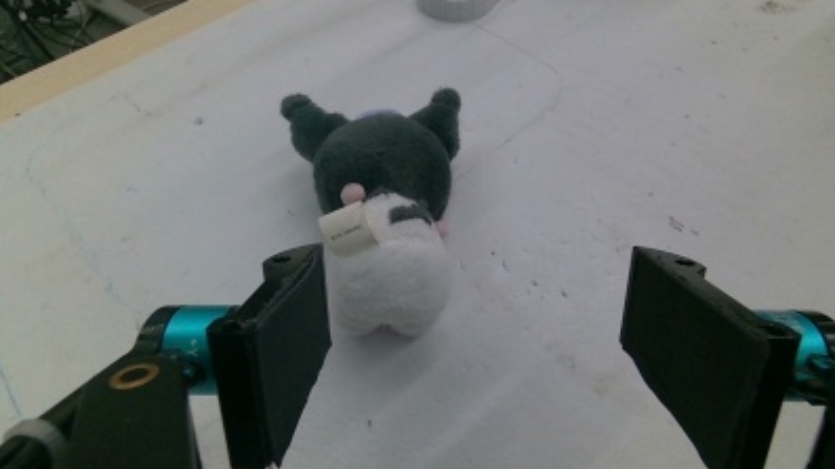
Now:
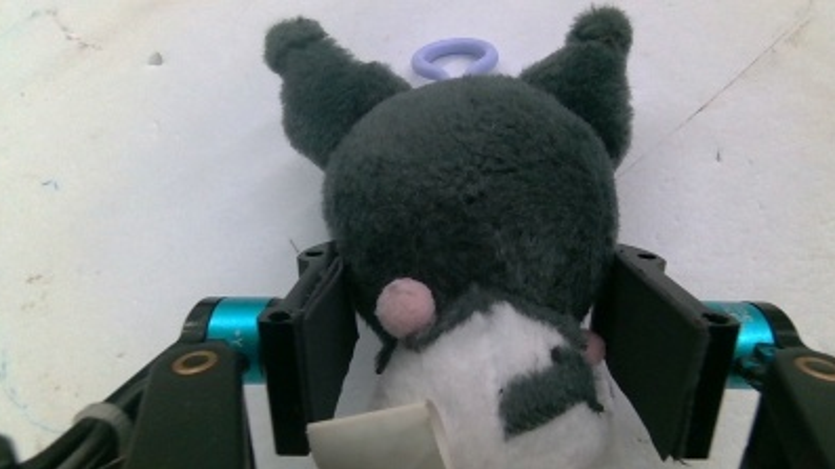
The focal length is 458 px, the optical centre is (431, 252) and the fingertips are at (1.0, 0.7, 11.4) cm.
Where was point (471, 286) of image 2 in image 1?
[379, 186]
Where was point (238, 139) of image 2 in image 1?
[256, 161]
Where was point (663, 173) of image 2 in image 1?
[488, 169]
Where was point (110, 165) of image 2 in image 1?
[172, 177]
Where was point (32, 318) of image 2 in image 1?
[125, 259]
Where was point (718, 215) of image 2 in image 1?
[515, 186]
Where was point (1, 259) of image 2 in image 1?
[102, 230]
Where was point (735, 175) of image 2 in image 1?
[524, 169]
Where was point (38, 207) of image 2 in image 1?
[125, 202]
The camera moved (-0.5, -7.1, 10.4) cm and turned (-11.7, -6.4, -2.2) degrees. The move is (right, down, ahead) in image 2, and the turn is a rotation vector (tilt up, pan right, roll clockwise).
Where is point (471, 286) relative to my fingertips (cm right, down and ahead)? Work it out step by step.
Same point in image 1: (379, 186)
Lens distortion: small
With the camera's turn undone = (379, 186) rotated by (11.7, 6.4, 2.2) degrees = (434, 86)
Parallax in y = 86 − 286 = -200 px
Pixels from centre = 86 − 252 = -166 px
Depth = (focal length × move down − pixels from centre × move ahead) / parallax = (458 × (-7.1) − (-166) × 10.4) / (-200) = (-3251.8 − (-1726.4)) / (-200) = -1525.4 / (-200) = 7.6 cm
Right of the camera = (x − centre x) × depth / focal length = (471 − 431) × 7.6 / 458 = 0.7 cm
Down from the camera = (y − centre y) × depth / focal length = (286 − 252) × 7.6 / 458 = 0.6 cm
From the fingertips = (right, down, depth) − fingertips = (0.7, 0.6, 7.6) − (1.0, 0.7, 11.4) = (-0.3, -0.1, -3.8) cm
Between the fingers? maybe
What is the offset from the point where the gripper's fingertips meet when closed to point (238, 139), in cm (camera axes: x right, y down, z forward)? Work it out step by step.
Same point in image 1: (256, 161)
Lens distortion: small
With the camera's turn undone = (256, 161) rotated by (11.7, 6.4, 2.2) degrees = (309, 57)
Parallax in y = 57 − 139 = -82 px
Pixels from centre = 57 − 252 = -195 px
Depth = (focal length × move down − pixels from centre × move ahead) / parallax = (458 × (-7.1) − (-195) × 10.4) / (-82) = (-3251.8 − (-2028)) / (-82) = -1223.8 / (-82) = 14.9 cm
Right of the camera = (x − centre x) × depth / focal length = (238 − 431) × 14.9 / 458 = -6.3 cm
Down from the camera = (y − centre y) × depth / focal length = (139 − 252) × 14.9 / 458 = -3.7 cm
From the fingertips = (right, down, depth) − fingertips = (-6.3, -3.7, 14.9) − (1.0, 0.7, 11.4) = (-7.3, -4.4, 3.5) cm
Between the fingers? no
